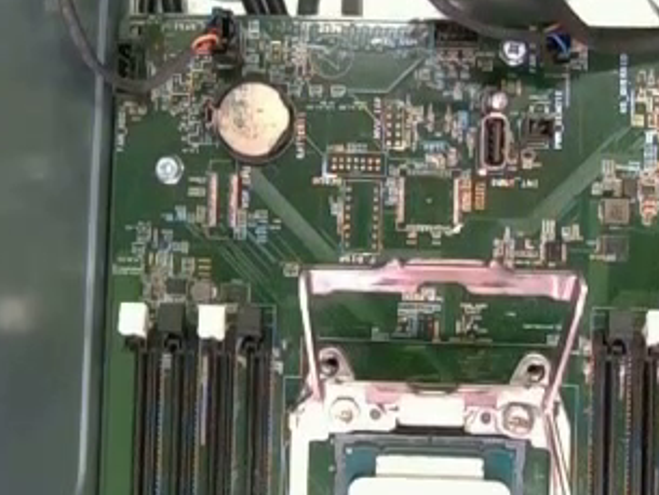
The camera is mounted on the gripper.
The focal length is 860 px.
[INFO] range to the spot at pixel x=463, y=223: 0.234 m
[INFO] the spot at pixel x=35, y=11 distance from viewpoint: 0.196 m
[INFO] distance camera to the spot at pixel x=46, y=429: 0.213 m
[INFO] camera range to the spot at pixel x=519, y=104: 0.233 m
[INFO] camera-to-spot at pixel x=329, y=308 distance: 0.236 m
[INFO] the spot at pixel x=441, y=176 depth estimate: 0.234 m
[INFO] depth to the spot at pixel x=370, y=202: 0.236 m
